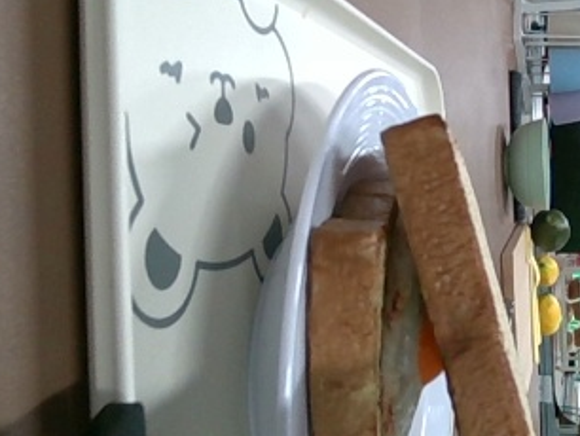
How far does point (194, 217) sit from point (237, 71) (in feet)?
0.177

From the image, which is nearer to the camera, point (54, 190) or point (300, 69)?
point (54, 190)

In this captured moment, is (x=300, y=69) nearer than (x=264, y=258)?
No

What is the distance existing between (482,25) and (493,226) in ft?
0.801

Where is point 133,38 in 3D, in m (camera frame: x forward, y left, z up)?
(0.187, 0.038, 0.044)

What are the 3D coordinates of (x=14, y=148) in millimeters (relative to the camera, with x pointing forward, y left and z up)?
(154, 54, 14)

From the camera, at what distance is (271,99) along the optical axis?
262 mm

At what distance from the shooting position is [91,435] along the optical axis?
0.472 ft

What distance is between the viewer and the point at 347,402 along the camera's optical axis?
200mm

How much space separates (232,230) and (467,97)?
0.509 m

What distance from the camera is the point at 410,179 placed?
0.661 ft

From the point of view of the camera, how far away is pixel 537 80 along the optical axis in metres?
1.229

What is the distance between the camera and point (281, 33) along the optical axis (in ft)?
0.886

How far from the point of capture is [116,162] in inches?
6.69

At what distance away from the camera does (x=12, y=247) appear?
0.154 meters

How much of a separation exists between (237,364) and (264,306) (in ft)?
0.066

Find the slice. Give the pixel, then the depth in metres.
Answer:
(465, 330), 0.199 metres

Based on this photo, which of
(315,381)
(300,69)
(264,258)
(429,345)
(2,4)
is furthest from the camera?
(300,69)
